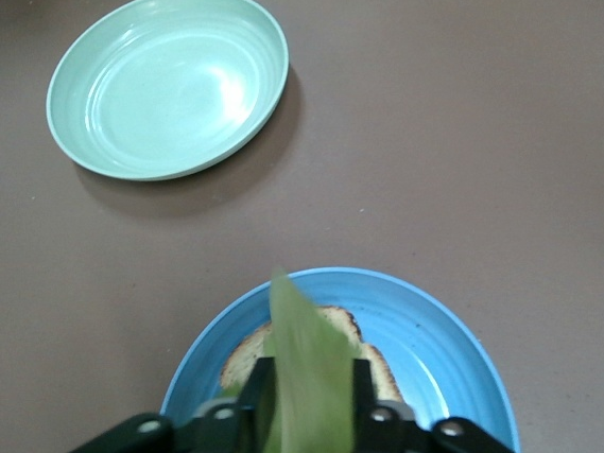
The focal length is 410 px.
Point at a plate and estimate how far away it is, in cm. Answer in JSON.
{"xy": [173, 80], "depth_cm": 34.6}
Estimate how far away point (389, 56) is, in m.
0.359
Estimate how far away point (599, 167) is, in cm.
30.4
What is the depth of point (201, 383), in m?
0.240
